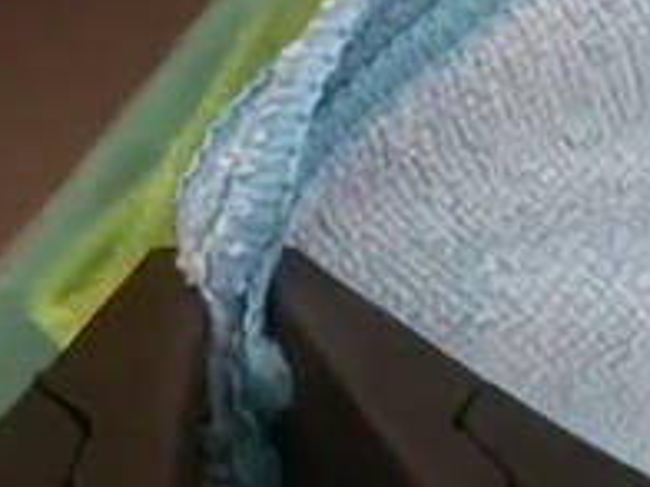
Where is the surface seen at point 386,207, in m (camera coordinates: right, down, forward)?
(0.007, -0.005, 0.129)

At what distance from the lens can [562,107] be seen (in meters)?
0.139

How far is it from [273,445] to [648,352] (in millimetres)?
65

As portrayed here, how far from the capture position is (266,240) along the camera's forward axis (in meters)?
0.103

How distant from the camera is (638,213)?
14.5 cm

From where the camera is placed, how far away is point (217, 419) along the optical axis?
9.5 centimetres

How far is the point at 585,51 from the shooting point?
14.0 centimetres

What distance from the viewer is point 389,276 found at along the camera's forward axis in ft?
0.426

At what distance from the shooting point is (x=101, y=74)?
21.3 centimetres

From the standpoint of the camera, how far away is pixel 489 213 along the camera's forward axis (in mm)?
136

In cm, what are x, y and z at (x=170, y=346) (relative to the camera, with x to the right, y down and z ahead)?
(-1.2, 0.8, 8.1)

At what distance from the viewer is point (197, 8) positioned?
21.8cm

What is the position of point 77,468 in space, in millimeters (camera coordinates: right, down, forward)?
(-15, 13, 63)

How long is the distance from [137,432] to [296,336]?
2.4cm
